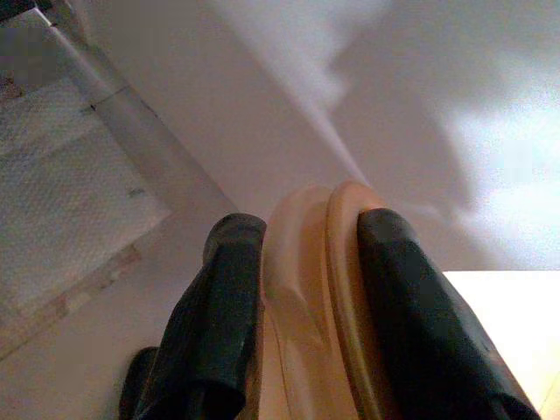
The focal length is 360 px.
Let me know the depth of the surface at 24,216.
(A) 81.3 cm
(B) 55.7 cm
B

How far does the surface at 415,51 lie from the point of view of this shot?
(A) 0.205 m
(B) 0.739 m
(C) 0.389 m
A

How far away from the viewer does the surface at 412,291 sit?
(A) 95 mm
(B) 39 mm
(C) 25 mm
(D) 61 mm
D

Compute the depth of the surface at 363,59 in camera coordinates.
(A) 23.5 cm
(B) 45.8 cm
A

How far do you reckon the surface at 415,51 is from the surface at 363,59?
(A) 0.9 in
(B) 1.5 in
B

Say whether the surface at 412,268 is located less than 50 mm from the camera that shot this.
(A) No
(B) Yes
A

